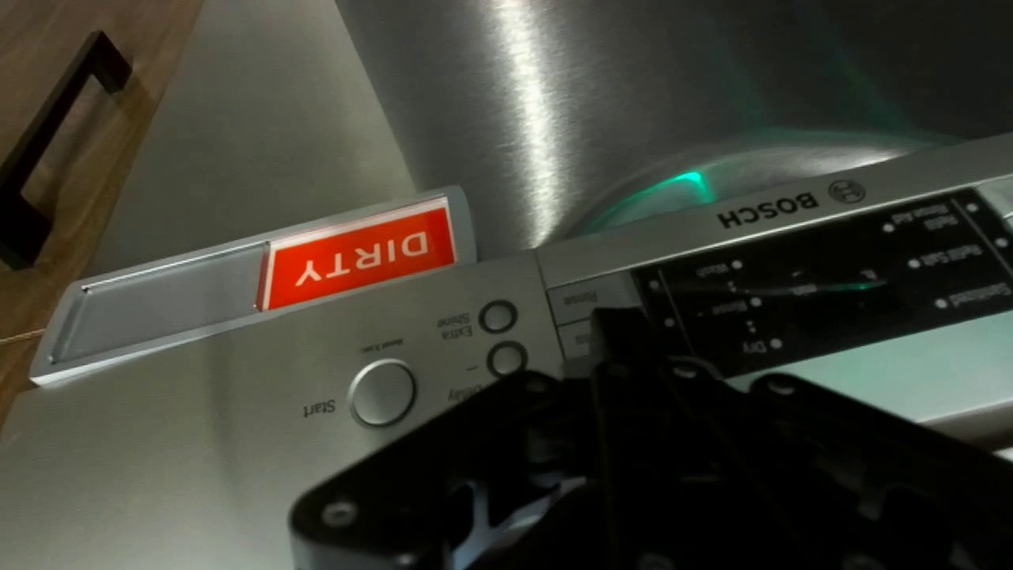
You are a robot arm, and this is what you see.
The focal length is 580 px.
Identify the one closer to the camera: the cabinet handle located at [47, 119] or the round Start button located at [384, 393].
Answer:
Going with the round Start button.
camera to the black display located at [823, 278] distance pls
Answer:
The black display located at [823, 278] sits about 18.7 cm away.
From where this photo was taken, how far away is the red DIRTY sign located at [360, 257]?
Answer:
Looks like 23.7 cm.
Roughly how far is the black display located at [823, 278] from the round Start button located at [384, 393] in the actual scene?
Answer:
The distance is about 14.6 cm.
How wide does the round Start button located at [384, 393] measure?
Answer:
It's about 2.2 cm across.
